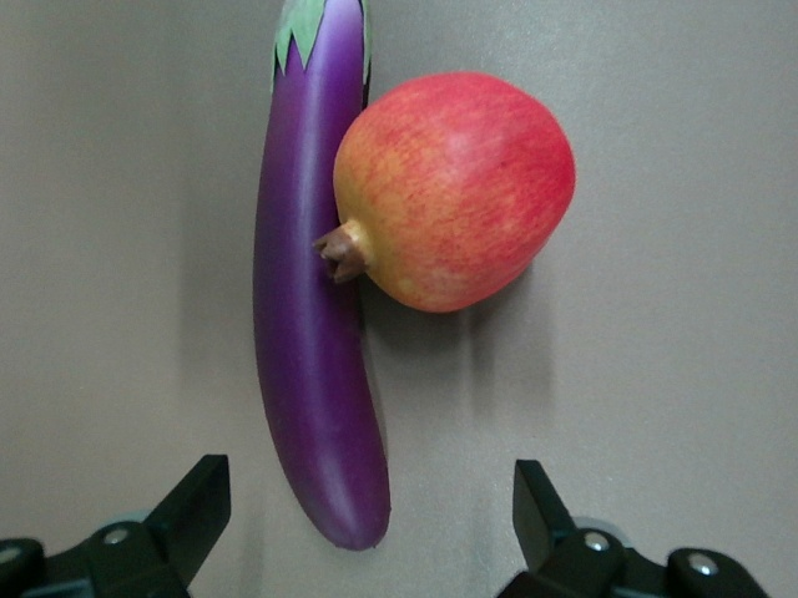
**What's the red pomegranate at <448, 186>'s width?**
My estimate is 6.9 cm.

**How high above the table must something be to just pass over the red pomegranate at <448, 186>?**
It reaches 7.5 cm.

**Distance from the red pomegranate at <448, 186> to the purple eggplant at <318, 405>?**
Around 8.9 cm.

